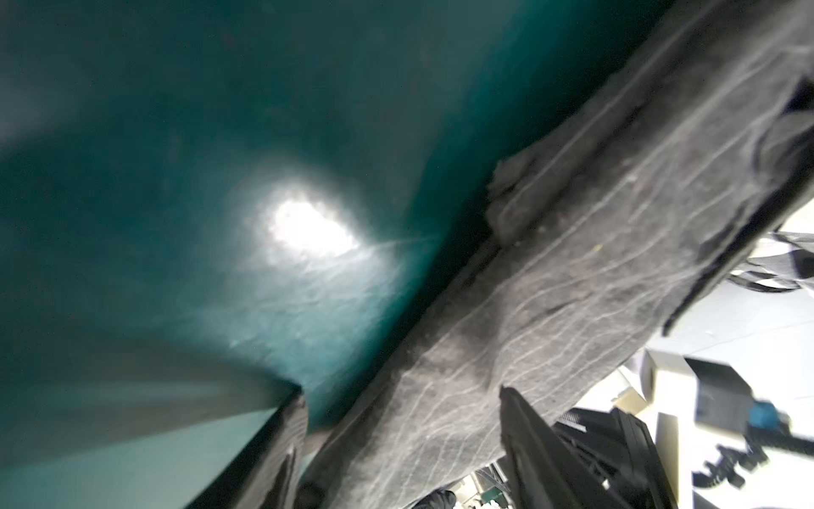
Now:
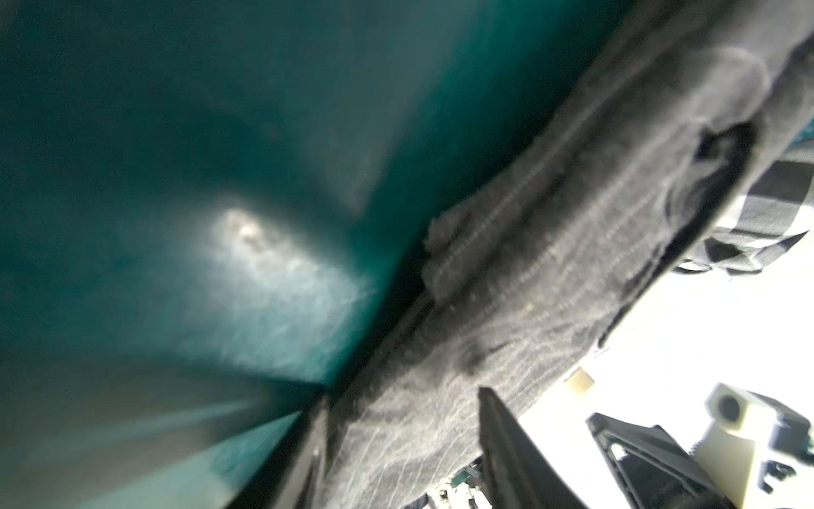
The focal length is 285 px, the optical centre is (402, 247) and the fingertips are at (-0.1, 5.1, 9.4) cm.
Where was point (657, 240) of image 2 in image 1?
[743, 196]
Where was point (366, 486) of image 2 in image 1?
[409, 453]
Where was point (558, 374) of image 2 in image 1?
[617, 357]
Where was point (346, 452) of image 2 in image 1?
[398, 400]
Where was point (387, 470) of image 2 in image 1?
[429, 441]
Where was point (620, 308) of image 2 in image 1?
[693, 282]
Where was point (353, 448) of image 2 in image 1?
[405, 398]
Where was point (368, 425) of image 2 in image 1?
[421, 374]
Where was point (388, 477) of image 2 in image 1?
[430, 449]
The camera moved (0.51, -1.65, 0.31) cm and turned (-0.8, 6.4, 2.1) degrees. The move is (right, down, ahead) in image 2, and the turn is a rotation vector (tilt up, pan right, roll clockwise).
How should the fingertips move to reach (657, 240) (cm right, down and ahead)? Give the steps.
Match in image 1: (743, 196)
Lens distortion: small
With the camera's turn undone = (743, 196) rotated by (0.8, -6.4, -2.1) degrees = (673, 187)
Disparity in y = 187 - 240 = -53 px
Pixels from centre = 187 - 247 = -60 px
Depth = (focal length * move down - pixels from centre * move ahead) / disparity = (285 * (-1.65) - (-60) * 0.31) / (-53) = (-470.25 - (-18.6)) / (-53) = -451.65 / (-53) = 8.5 cm
Right of the camera = (x - centre x) * depth / focal length = (657 - 402) * 8.5 / 285 = 7.6 cm
Down from the camera = (y - centre y) * depth / focal length = (240 - 247) * 8.5 / 285 = -0.2 cm
From the fingertips = (right, down, depth) - fingertips = (7.6, -0.2, 8.5) - (-0.1, 5.1, 9.4) = (7.7, -5.3, -0.9) cm
Between the fingers? no
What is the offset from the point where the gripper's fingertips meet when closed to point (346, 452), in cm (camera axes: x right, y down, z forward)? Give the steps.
Match in image 1: (398, 400)
Lens distortion: small
With the camera's turn undone = (398, 400) rotated by (0.8, -6.4, -2.1) degrees = (372, 397)
Disparity in y = 397 - 452 = -55 px
Pixels from centre = 397 - 247 = 150 px
Depth = (focal length * move down - pixels from centre * move ahead) / disparity = (285 * (-1.65) - 150 * 0.31) / (-55) = (-470.25 - 46.5) / (-55) = -516.75 / (-55) = 9.4 cm
Right of the camera: about -1.9 cm
Down from the camera: about 6.3 cm
From the fingertips = (right, down, depth) - fingertips = (-1.9, 6.3, 9.4) - (-0.1, 5.1, 9.4) = (-1.8, 1.2, 0.0) cm
Between the fingers? maybe
